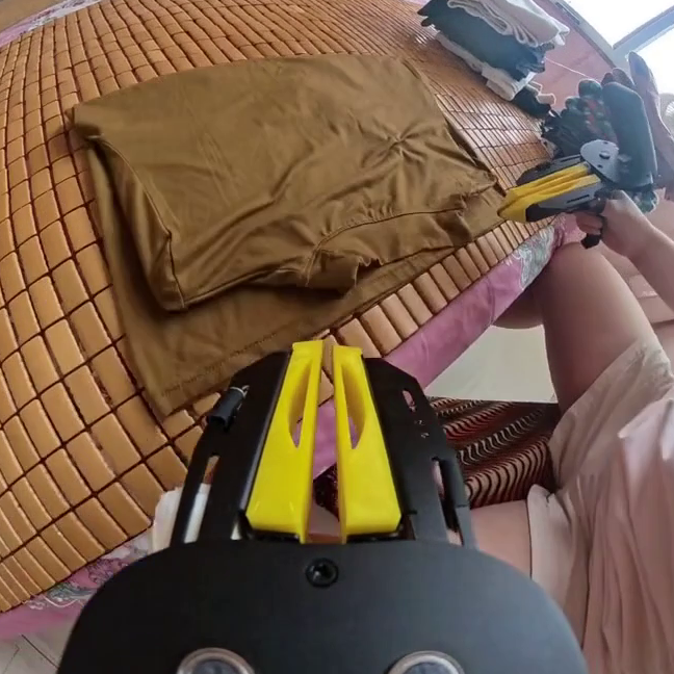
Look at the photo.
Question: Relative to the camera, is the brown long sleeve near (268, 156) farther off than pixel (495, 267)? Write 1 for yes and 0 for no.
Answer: 0

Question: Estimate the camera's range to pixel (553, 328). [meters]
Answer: 0.454 m.

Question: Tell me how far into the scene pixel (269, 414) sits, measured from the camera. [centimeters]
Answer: Approximately 8.4 cm.

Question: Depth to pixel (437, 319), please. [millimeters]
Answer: Around 288 mm.

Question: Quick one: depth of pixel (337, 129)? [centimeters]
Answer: It's 28.6 cm away.

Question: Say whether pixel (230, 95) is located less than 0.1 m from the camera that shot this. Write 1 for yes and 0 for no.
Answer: 0

